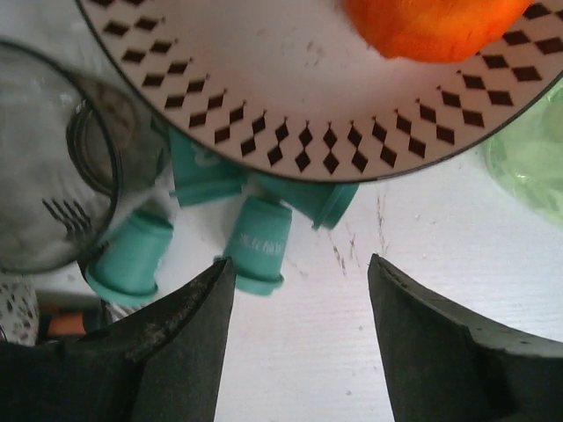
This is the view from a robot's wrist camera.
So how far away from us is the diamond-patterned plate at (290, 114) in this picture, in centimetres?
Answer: I'd estimate 15.4 cm.
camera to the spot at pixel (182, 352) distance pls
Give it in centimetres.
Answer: It's 7.8 cm away.
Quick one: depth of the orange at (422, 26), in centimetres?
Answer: Roughly 10.6 cm from the viewpoint.
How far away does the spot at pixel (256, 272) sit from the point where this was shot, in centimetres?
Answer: About 15.9 cm.
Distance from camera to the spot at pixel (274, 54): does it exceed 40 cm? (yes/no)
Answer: No.
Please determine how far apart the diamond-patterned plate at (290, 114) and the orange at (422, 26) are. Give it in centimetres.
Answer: About 6.4 cm.
